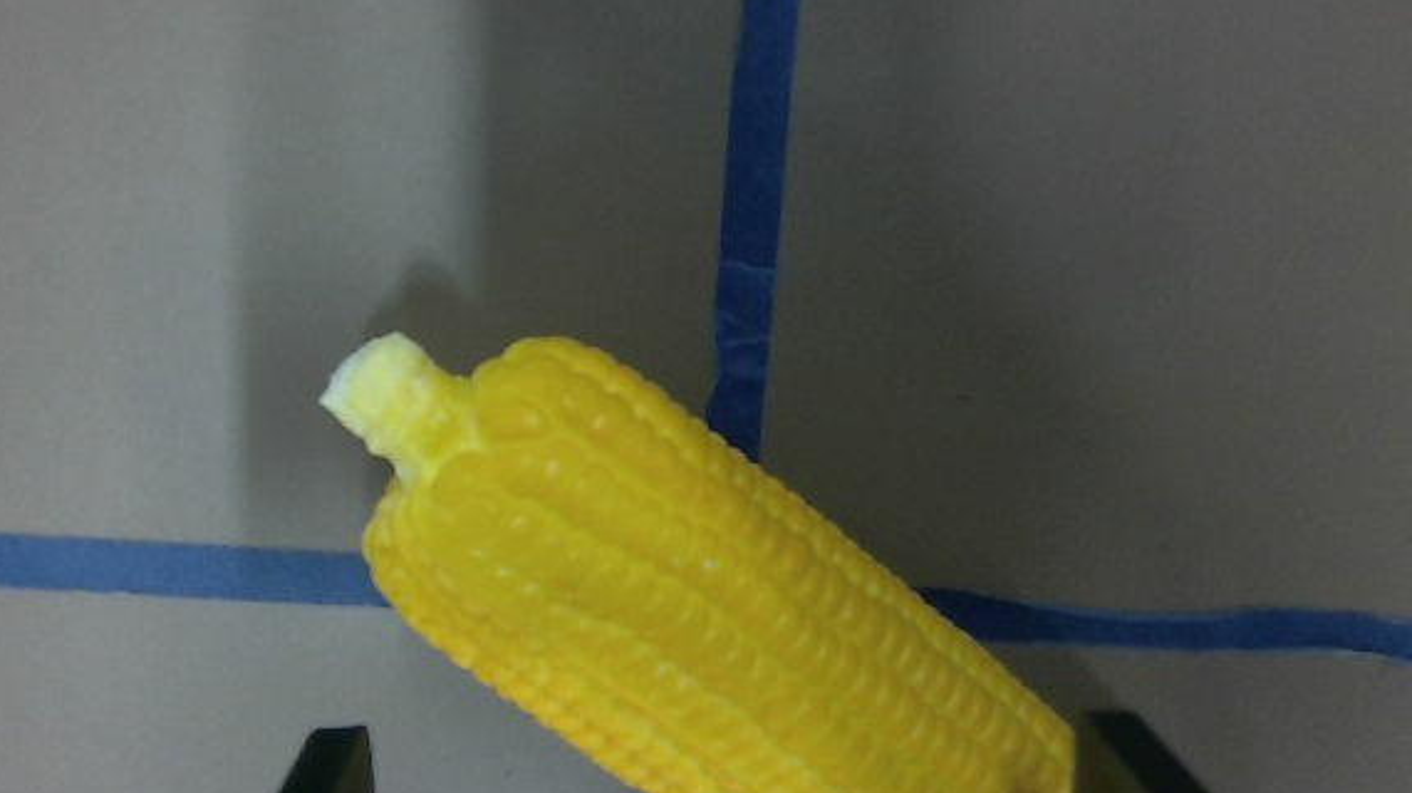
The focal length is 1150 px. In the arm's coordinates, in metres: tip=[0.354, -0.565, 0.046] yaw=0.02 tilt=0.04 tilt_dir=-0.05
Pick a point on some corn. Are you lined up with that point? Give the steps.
Corn: at (719, 628)
Going straight down, the gripper lands at: (710, 727)
Offset right in the image ≈ 0.001 m
Offset up in the image ≈ 0.015 m
Image right, in the arm's axes = (cos(yaw), sin(yaw)) = (cos(0.02), sin(0.02)) = (1.000, 0.020)
Image up, in the arm's axes = (-sin(yaw), cos(yaw)) = (-0.020, 1.000)
Move = offset right * image right + offset up * image up = 0.001 * (1.000, 0.020) + 0.015 * (-0.020, 1.000) = (0.001, 0.015) m
Target = tip + move = (0.354, -0.565) + (0.001, 0.015) = (0.355, -0.550) m
Length of the move = sqrt(0.001^2 + 0.015^2) = 0.015 m
Lined up (within 0.02 m)? 0.015 < 0.02, so yes
